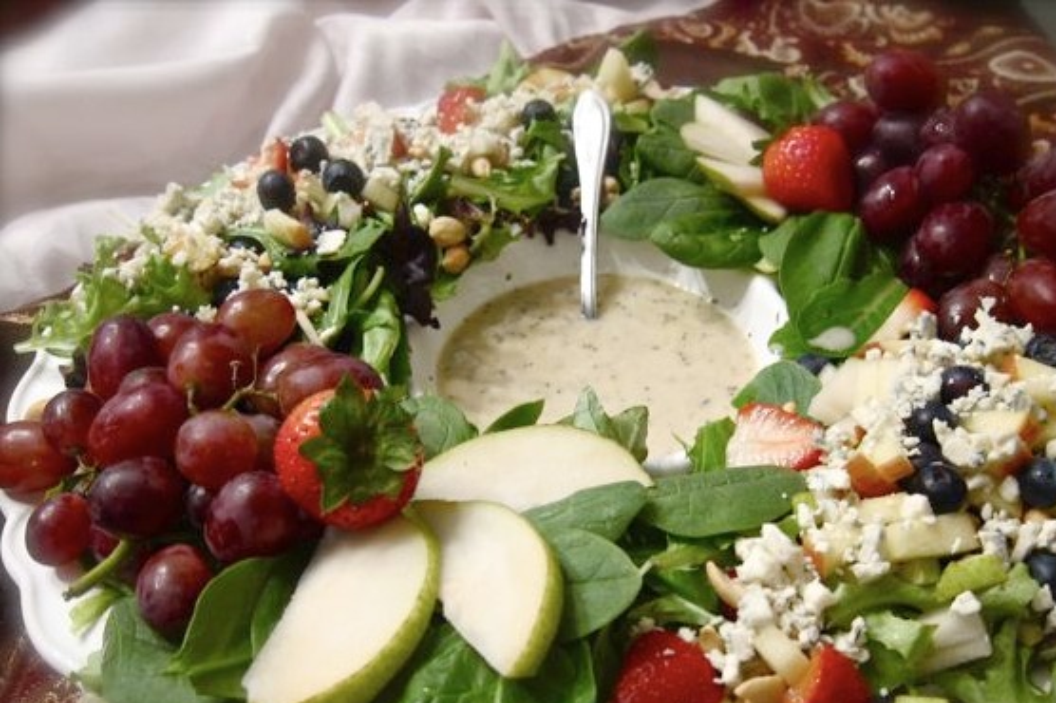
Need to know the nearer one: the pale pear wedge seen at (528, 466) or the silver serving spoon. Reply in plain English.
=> Pretty sure it's the pale pear wedge.
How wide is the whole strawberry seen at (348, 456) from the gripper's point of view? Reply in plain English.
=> About 1.4 inches, judging by the image.
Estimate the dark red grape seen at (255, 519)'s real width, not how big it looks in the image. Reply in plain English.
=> That'd be about 0.8 inches.
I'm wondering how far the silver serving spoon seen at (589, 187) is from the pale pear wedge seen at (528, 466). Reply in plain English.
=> roughly 6.8 inches
